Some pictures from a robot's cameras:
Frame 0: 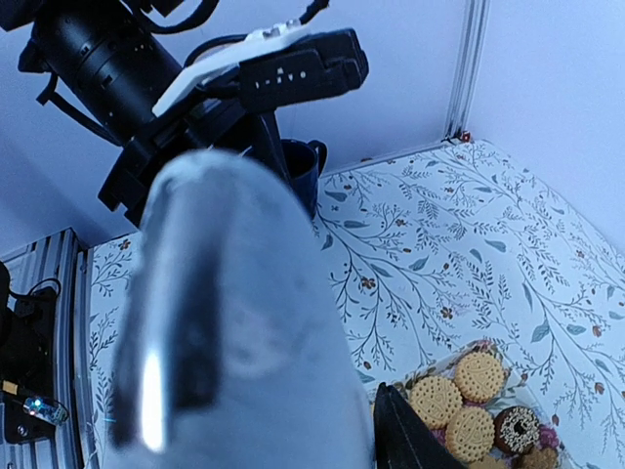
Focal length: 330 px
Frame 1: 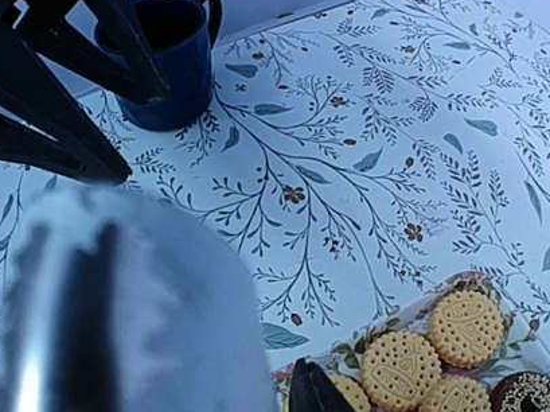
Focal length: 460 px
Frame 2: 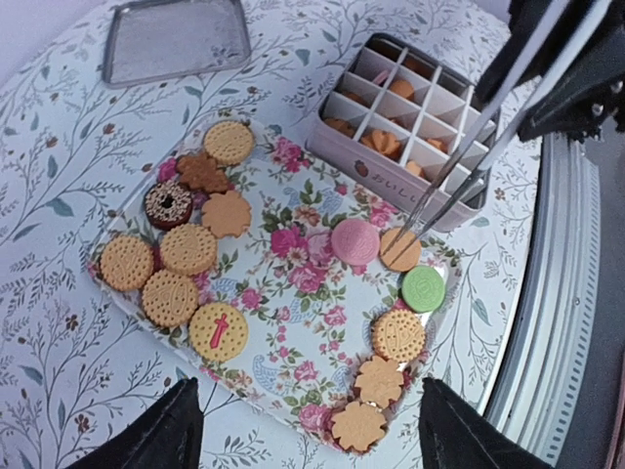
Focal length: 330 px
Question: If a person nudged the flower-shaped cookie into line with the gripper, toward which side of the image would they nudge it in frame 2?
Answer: Left.

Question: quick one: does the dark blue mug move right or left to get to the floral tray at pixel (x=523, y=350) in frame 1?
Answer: Right.

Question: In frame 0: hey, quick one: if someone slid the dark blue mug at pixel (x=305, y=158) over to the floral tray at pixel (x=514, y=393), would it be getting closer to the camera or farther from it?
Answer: Closer.

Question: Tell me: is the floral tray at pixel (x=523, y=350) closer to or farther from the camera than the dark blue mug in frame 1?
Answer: Closer.

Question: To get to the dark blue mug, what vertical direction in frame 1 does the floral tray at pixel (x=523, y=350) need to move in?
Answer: Up.

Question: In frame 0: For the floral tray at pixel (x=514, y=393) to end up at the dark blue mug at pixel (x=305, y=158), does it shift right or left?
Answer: Left.

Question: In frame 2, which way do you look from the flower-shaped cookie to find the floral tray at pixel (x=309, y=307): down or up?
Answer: Up.

